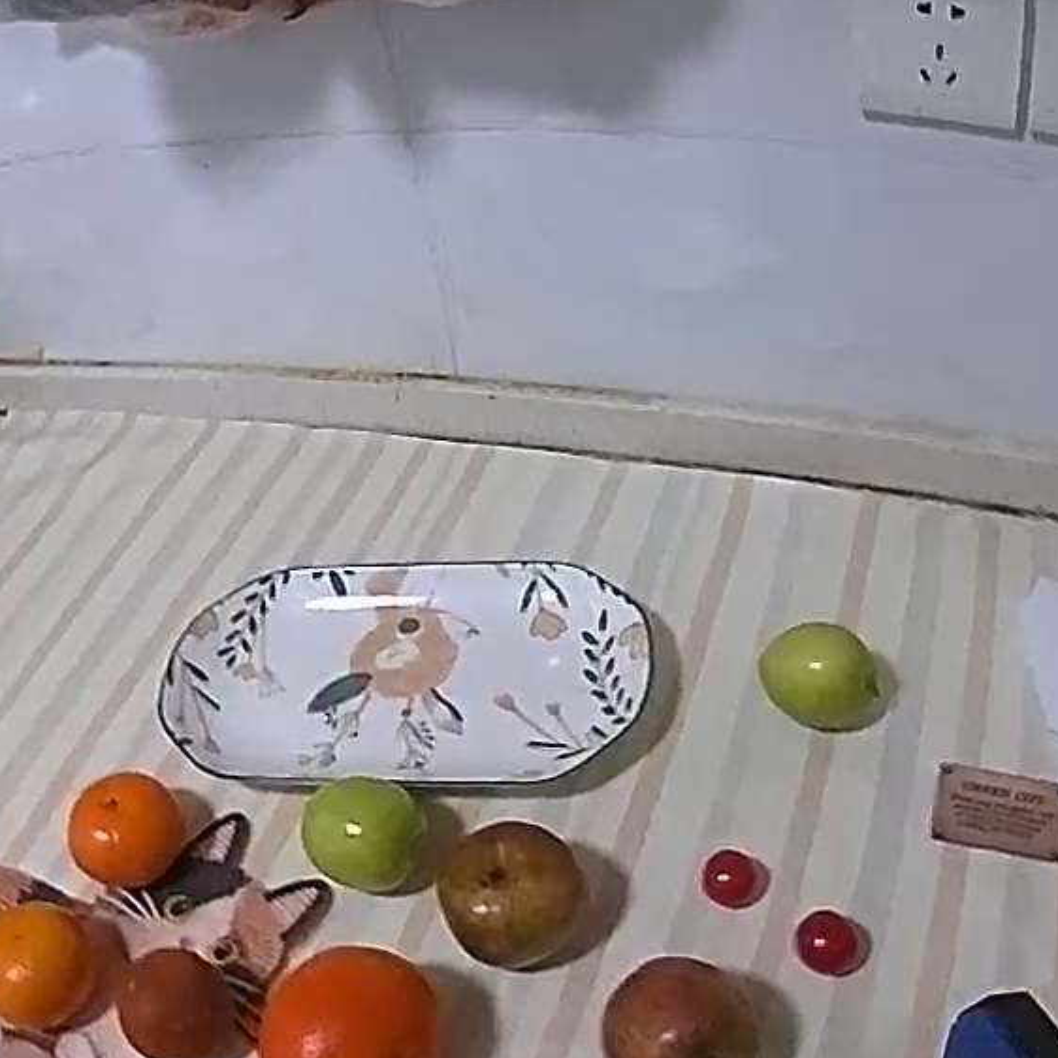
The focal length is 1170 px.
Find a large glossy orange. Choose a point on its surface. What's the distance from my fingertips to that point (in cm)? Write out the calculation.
Where the fingertips would meet: at (469, 988), depth ≈ 12.9 cm
Large glossy orange: at (347, 1034), depth ≈ 45.6 cm
Ahead = object depth - fingertip depth = 45.6 - 12.9 = 32.7 cm
Right of the fingertips ≈ -4.7 cm
Down from the fingertips ≈ 11.3 cm
Distance = sqrt(ahead^2 + right^2 + down^2) = sqrt(32.7^2 + (-4.7)^2 + 11.3^2) = 34.9 cm
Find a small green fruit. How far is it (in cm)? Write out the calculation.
Location: (817, 669)
Opposite edges: (759, 675), (880, 675)
Size in pixels = 880 - 759 = 121 px
Physical size ≈ 6.2 cm
Distance from the camera = focal length * physical size / size in pixels = 1170 * 6.2 / 121 = 60.0 cm
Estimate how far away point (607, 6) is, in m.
0.536
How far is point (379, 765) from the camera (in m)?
0.611
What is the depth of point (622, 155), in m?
0.604
